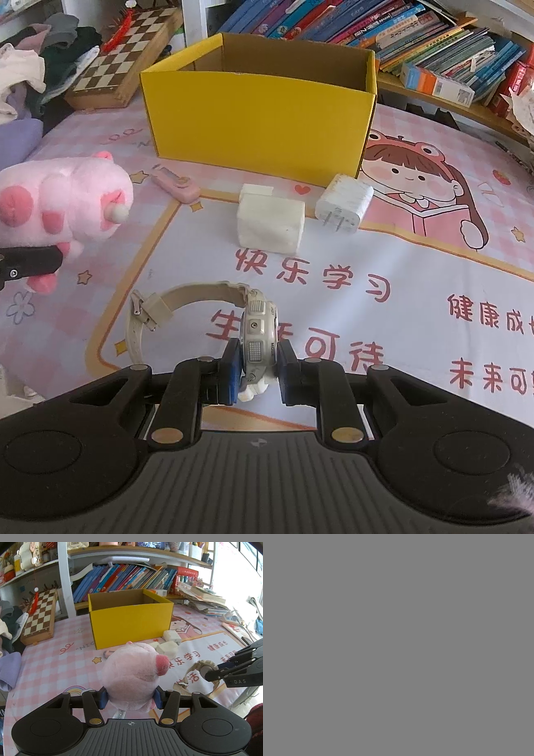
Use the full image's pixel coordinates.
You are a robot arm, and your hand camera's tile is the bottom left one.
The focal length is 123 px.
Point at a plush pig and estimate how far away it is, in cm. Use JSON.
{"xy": [133, 676], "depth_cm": 10.7}
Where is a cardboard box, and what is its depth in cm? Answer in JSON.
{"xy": [131, 624], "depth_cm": 32.2}
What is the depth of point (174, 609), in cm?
60.1
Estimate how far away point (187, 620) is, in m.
0.506
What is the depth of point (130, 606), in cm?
28.7
